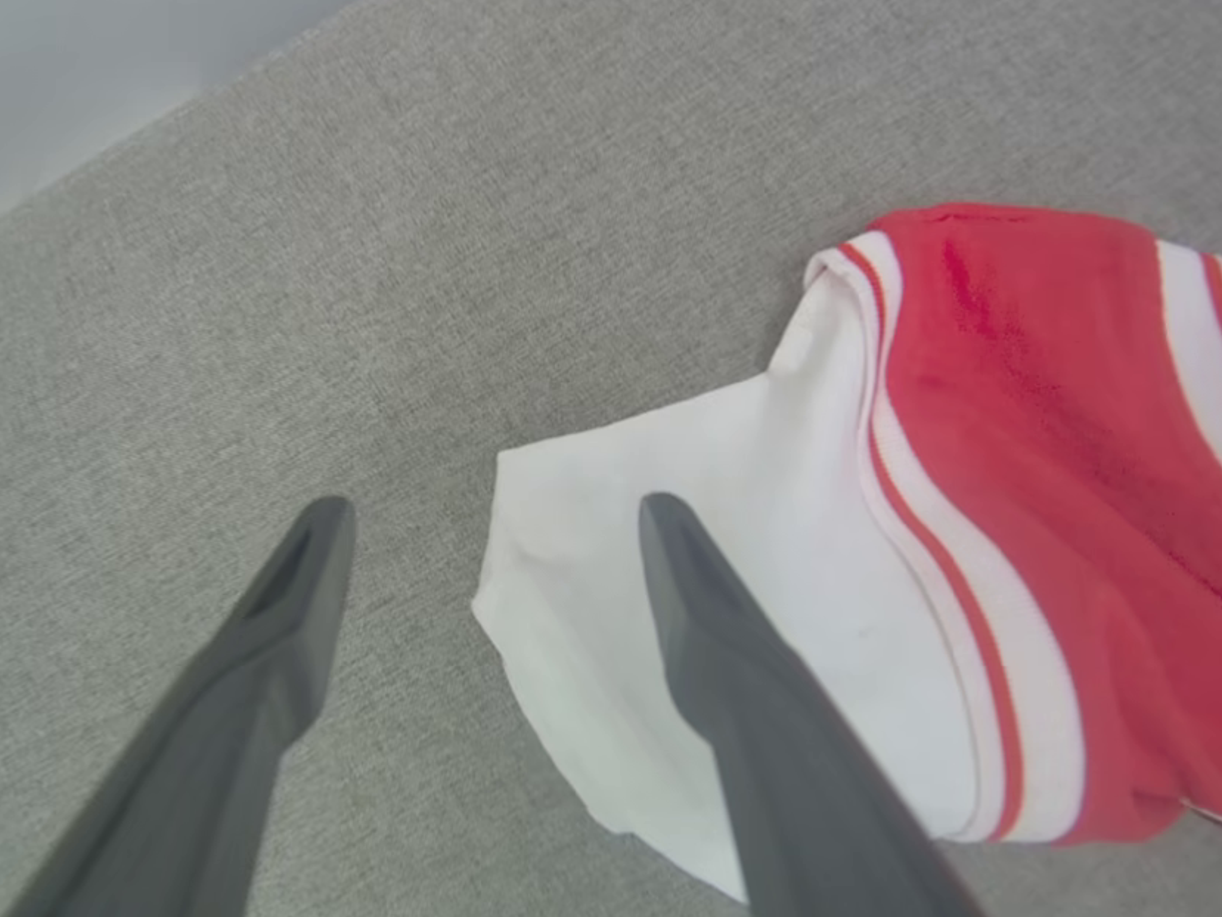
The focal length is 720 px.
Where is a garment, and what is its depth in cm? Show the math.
Position in the image: (1174, 527)
Edges: (967, 205), (979, 837)
Size in pixels = √((979 − 967)² + (837 − 205)²) = 632 px
Actual size ≈ 14.2 cm
Depth = focal length × actual size ÷ size in pixels = 720 × 14.2 ÷ 632 = 16.2 cm
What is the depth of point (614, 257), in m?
0.185
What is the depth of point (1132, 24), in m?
0.185
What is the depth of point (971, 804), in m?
0.145
